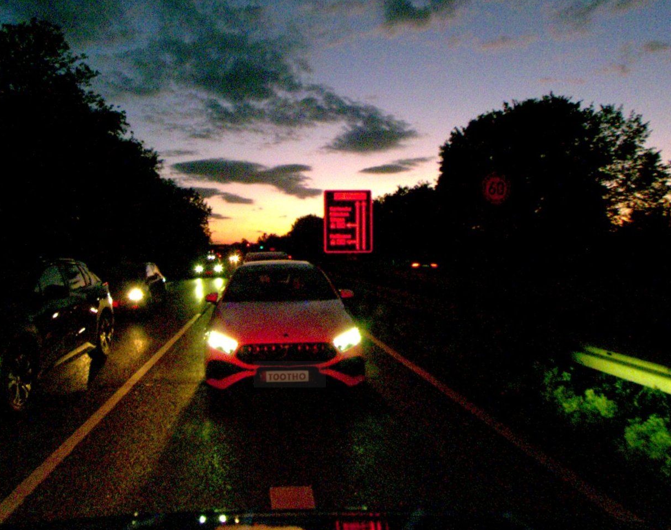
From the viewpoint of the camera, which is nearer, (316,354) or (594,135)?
(316,354)

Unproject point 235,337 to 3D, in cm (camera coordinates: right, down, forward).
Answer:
(-111, 78, 528)

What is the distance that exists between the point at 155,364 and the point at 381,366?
3.44m

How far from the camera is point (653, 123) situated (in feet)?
108

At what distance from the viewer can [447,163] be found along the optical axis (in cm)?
4125

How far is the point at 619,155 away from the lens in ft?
101

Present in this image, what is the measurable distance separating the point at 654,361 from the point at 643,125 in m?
32.4

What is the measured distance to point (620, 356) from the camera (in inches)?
212

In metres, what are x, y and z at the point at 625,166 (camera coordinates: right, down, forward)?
(15.43, -5.43, 30.74)

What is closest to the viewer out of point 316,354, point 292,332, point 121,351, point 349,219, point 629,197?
point 316,354

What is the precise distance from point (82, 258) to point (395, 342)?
31.4 m

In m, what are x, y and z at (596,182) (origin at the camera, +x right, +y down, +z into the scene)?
(14.20, -4.65, 31.15)

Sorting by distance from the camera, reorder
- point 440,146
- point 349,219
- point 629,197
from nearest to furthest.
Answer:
point 349,219
point 629,197
point 440,146

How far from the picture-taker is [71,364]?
600 cm

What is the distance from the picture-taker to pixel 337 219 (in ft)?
87.1

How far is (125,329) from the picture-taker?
435 inches

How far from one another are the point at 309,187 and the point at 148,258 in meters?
41.0

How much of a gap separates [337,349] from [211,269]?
107 ft

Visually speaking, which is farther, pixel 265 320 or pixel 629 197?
pixel 629 197

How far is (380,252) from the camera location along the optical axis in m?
75.6

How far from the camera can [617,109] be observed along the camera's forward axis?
3303 centimetres

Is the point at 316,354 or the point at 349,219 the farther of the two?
the point at 349,219

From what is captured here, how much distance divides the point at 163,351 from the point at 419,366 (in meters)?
4.35
